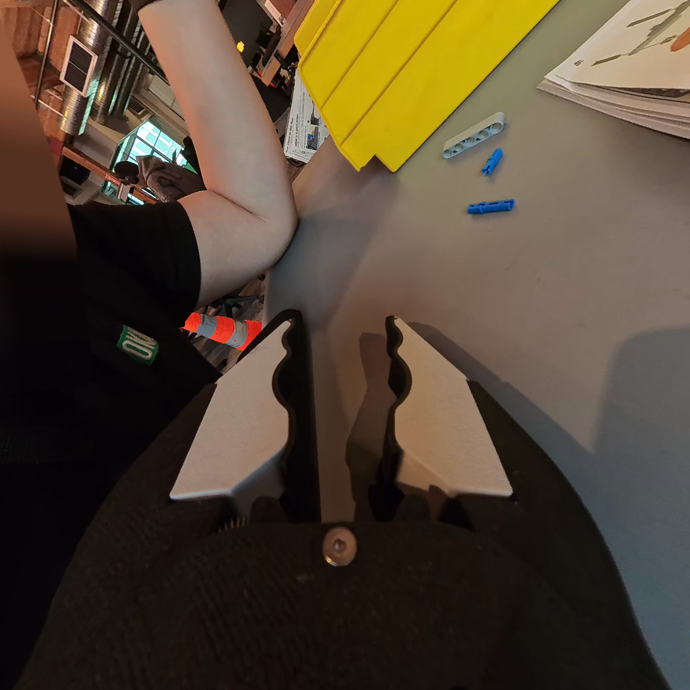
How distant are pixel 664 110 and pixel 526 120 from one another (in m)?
0.073

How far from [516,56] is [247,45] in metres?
6.368

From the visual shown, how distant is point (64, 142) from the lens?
493.4cm

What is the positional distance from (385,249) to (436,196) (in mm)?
48

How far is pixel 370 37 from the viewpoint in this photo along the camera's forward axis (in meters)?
0.177

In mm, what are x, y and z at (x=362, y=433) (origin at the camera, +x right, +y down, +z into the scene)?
(10, 49, 160)

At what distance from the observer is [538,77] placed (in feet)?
0.562

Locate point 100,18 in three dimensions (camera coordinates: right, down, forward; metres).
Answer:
(-1.447, -1.932, 1.713)

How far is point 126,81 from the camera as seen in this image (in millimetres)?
4893

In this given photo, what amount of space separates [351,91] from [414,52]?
45mm

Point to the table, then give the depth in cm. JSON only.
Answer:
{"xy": [523, 298], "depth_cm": 12.5}

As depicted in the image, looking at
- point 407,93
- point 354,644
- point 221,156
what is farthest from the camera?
point 221,156

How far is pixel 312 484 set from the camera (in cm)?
16.8

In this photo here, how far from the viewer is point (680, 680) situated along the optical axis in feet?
0.211

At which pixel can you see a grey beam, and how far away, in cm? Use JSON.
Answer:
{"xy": [473, 135], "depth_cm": 18.1}

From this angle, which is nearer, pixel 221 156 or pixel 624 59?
pixel 624 59

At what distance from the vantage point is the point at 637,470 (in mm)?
82

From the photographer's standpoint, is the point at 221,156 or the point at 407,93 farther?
the point at 221,156

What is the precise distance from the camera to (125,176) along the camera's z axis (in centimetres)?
292.9
